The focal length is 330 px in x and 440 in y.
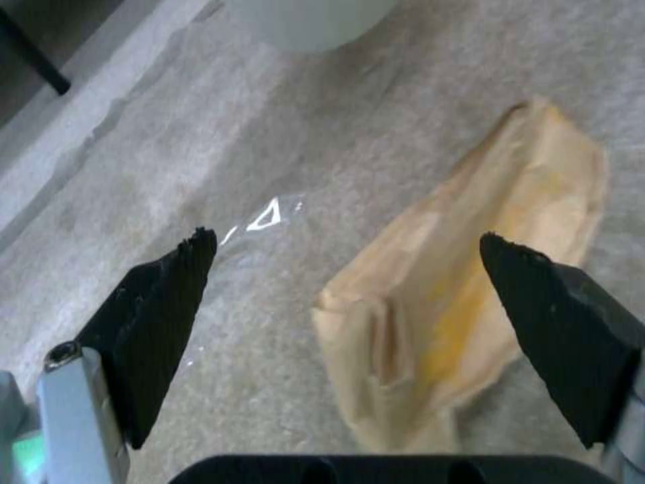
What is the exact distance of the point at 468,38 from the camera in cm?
28.6

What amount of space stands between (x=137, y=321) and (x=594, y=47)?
1.030ft

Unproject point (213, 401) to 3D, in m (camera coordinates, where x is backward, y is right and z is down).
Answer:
(-0.232, -0.077, 0.084)

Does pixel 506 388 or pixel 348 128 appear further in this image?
pixel 348 128

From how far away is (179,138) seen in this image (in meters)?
0.39

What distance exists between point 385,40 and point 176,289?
299 millimetres

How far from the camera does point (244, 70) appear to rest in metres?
0.40

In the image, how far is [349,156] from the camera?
28.0 centimetres

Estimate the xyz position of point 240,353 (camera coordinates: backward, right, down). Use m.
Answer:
(-0.240, -0.061, 0.061)

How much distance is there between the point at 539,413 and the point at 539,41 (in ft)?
0.70

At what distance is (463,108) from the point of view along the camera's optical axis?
257 millimetres

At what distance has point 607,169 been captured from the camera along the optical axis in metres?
0.20

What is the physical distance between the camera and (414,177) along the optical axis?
248 mm

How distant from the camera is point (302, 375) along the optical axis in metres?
0.22

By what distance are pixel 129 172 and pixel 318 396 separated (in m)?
0.33

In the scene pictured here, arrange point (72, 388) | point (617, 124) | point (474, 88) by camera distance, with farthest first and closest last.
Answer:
1. point (474, 88)
2. point (617, 124)
3. point (72, 388)

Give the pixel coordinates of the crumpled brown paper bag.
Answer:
(463,303)
